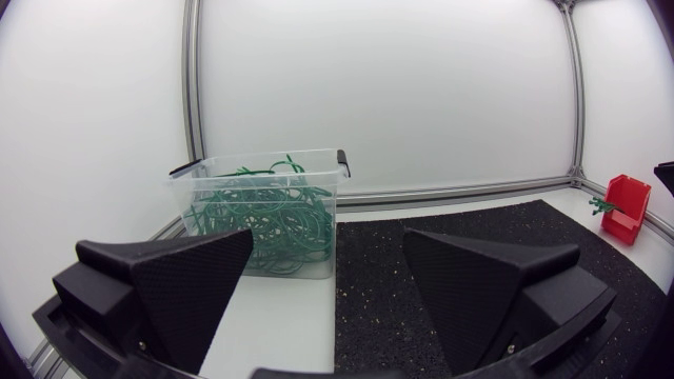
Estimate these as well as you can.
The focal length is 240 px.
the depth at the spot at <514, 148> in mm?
586

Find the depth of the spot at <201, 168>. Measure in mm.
431

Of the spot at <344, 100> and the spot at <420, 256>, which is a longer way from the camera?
spot at <344, 100>

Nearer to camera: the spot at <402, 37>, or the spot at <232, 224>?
spot at <232, 224>

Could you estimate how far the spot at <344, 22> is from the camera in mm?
525

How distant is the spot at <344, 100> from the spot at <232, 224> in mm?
407

